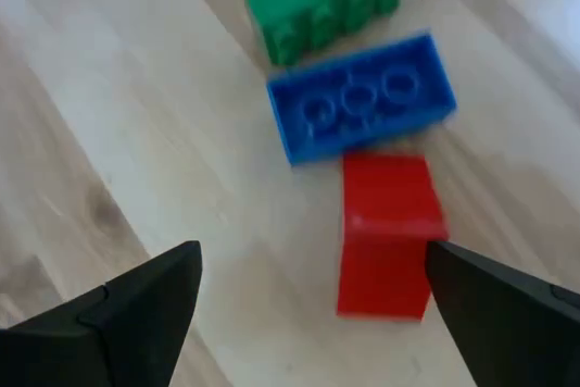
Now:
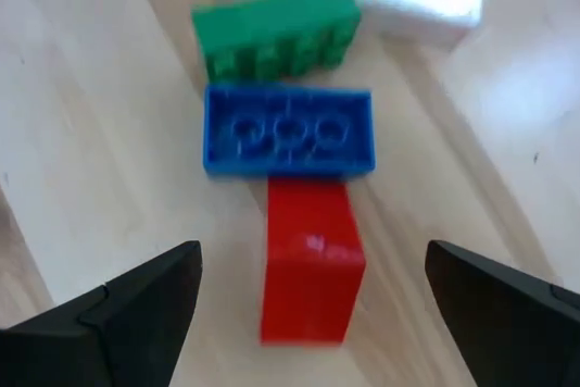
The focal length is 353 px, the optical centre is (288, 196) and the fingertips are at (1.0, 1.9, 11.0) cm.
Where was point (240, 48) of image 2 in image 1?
[294, 12]
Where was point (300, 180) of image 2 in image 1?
[376, 146]
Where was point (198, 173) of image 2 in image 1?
[281, 164]
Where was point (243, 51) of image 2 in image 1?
[298, 13]
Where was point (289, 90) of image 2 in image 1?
[347, 59]
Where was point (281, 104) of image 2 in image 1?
[343, 76]
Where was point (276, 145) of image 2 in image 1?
[347, 116]
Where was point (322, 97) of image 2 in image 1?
[381, 54]
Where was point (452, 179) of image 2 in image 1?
[545, 106]
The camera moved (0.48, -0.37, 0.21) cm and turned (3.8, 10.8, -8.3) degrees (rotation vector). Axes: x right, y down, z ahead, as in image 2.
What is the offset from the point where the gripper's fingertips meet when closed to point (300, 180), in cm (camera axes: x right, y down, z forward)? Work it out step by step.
Match in image 1: (376, 146)
Lens distortion: small
With the camera's turn undone = (376, 146) rotated by (-3.8, -10.8, 8.3) degrees = (312, 179)
Parallax in x = 312 − 300 = 12 px
Pixels from centre = 312 − 288 = 24 px
Depth = (focal length × move right − pixels from centre × move ahead) ÷ parallax = (353 × 0.48 − 24 × 0.21) ÷ 12 = (169.44 − 5.04) ÷ 12 = 164.4 ÷ 12 = 13.7 cm
Right of the camera = (x − centre x) × depth ÷ focal length = (300 − 288) × 13.7 ÷ 353 = 0.5 cm
Down from the camera = (y − centre y) × depth ÷ focal length = (180 − 196) × 13.7 ÷ 353 = -0.6 cm
From the fingertips = (right, down, depth) − fingertips = (0.5, -0.6, 13.7) − (1.0, 1.9, 11.0) = (-0.5, -2.5, 2.7) cm
If I closed now, would that point be between the fingertips? no
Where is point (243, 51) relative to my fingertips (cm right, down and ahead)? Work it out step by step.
Match in image 1: (298, 13)
Lens distortion: small
With the camera's turn undone = (298, 13) rotated by (-3.8, -10.8, 8.3) degrees = (256, 39)
Parallax in x = 256 − 243 = 13 px
Pixels from centre = 256 − 288 = -32 px
Depth = (focal length × move right − pixels from centre × move ahead) ÷ parallax = (353 × 0.48 − (-32) × 0.21) ÷ 13 = (169.44 − (-6.72)) ÷ 13 = 176.16 ÷ 13 = 13.6 cm
Right of the camera = (x − centre x) × depth ÷ focal length = (243 − 288) × 13.6 ÷ 353 = -1.7 cm
Down from the camera = (y − centre y) × depth ÷ focal length = (51 − 196) × 13.6 ÷ 353 = -5.6 cm
From the fingertips = (right, down, depth) − fingertips = (-1.7, -5.6, 13.6) − (1.0, 1.9, 11.0) = (-2.7, -7.5, 2.6) cm
If I closed now, would that point be between the fingertips? no
